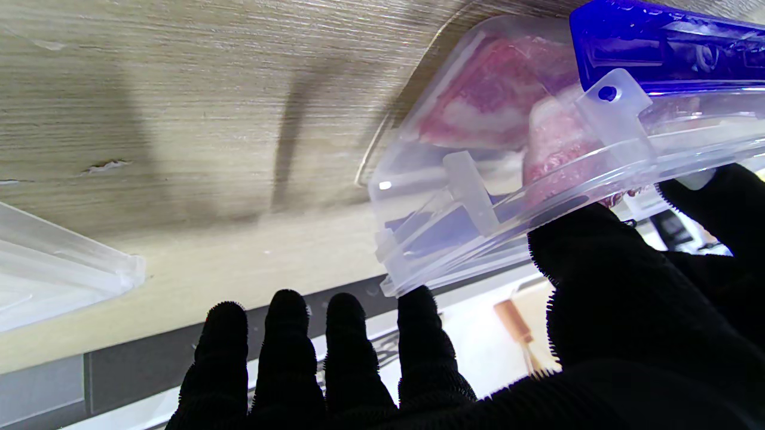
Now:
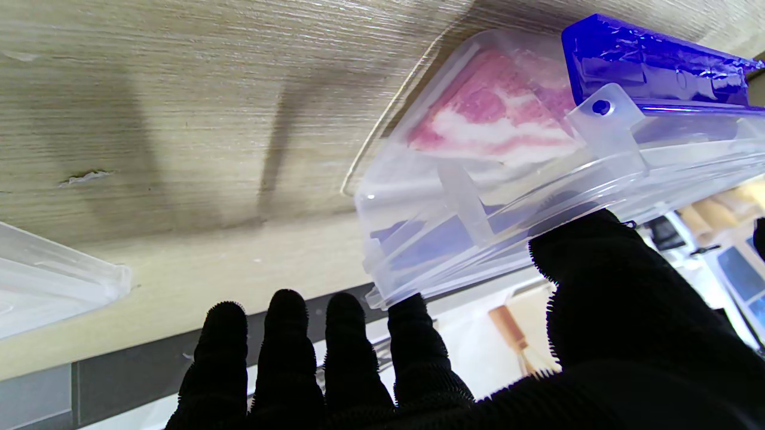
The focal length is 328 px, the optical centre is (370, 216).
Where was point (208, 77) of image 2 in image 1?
[227, 67]
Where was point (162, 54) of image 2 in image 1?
[183, 43]
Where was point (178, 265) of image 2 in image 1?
[191, 256]
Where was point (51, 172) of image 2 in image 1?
[72, 162]
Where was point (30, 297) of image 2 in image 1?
[49, 286]
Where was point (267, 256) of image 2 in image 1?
[277, 248]
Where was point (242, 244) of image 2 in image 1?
[253, 235]
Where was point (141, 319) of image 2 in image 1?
[153, 310]
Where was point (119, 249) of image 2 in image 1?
[134, 239]
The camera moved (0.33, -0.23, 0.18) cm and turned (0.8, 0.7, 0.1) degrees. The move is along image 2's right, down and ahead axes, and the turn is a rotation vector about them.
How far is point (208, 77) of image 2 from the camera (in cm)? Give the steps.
Same point in image 1: (227, 67)
Lens distortion: small
Without the rotation = (227, 67) rotated by (-0.8, -0.7, -0.1) degrees = (223, 72)
Disparity in x = 223 - 208 = 15 px
Pixels from centre = 223 - 370 = -147 px
Depth = (focal length * move right - pixels from centre * move ahead) / disparity = (328 * 0.33 - (-147) * 0.18) / 15 = (108.24 - (-26.46)) / 15 = 134.7 / 15 = 9.0 cm
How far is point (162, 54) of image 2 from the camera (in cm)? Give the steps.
Same point in image 1: (183, 43)
Lens distortion: small
Without the rotation = (183, 43) rotated by (-0.8, -0.7, -0.1) degrees = (179, 48)
Disparity in x = 179 - 162 = 17 px
Pixels from centre = 179 - 370 = -191 px
Depth = (focal length * move right - pixels from centre * move ahead) / disparity = (328 * 0.33 - (-191) * 0.18) / 17 = (108.24 - (-34.38)) / 17 = 142.62 / 17 = 8.4 cm
